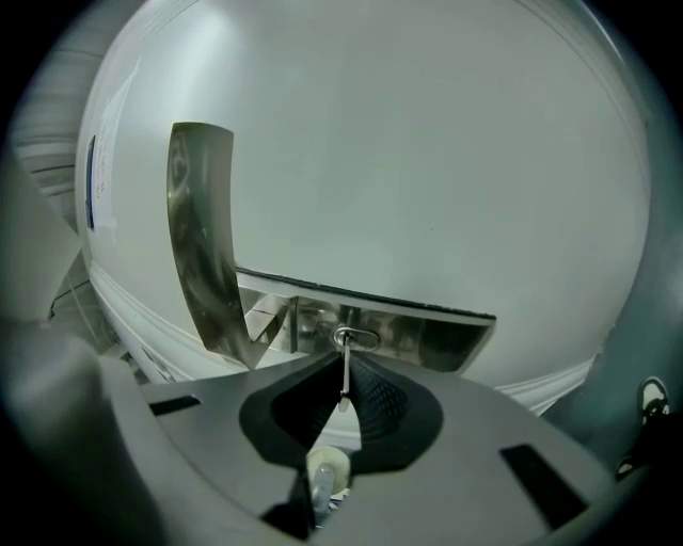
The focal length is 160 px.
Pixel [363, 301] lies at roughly 4.6 in from the camera.
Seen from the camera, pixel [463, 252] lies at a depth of 4.0 in.
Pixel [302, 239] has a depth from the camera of 4.4 in.
